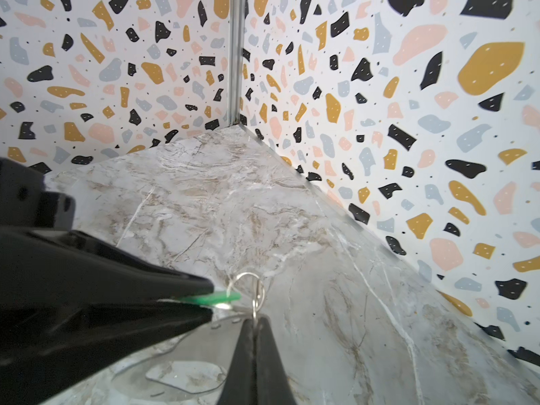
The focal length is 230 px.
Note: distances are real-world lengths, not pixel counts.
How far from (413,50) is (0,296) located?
521mm

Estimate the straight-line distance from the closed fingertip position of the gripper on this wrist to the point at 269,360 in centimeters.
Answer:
2.6

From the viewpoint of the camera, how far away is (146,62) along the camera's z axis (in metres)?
0.57

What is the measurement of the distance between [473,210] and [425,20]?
297 mm

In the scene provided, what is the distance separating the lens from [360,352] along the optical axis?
366 millimetres

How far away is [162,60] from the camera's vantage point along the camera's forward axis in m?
0.59

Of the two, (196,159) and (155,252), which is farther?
(196,159)

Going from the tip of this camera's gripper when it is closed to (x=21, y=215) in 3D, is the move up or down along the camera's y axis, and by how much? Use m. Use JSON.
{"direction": "up", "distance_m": 0.044}

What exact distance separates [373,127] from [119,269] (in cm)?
50.7

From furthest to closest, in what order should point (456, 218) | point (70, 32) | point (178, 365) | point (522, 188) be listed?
point (70, 32)
point (456, 218)
point (522, 188)
point (178, 365)

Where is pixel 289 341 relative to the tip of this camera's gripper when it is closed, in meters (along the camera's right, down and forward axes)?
(0.036, 0.154, 0.264)

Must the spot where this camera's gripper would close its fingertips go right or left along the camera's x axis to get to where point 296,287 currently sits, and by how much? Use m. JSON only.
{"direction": "right", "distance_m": 0.054}

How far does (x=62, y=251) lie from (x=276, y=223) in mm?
453

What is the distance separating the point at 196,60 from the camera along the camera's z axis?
2.120 ft

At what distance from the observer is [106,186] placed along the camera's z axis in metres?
0.51

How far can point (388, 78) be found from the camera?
0.43 meters

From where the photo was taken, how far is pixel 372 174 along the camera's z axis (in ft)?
1.70

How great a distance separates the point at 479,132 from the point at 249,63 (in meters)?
0.57

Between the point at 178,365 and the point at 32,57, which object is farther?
the point at 32,57

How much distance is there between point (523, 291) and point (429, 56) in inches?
14.99

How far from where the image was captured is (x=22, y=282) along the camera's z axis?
0.06 metres

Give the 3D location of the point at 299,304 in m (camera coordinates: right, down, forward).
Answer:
(0.050, 0.166, 0.400)

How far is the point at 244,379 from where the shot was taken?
0.208ft

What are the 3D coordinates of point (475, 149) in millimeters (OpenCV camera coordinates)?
(318, -77, 374)

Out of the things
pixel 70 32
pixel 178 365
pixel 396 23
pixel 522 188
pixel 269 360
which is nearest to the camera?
pixel 269 360

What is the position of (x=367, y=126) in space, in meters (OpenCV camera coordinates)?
(0.201, -0.149, 0.488)

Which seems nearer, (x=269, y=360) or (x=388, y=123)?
(x=269, y=360)
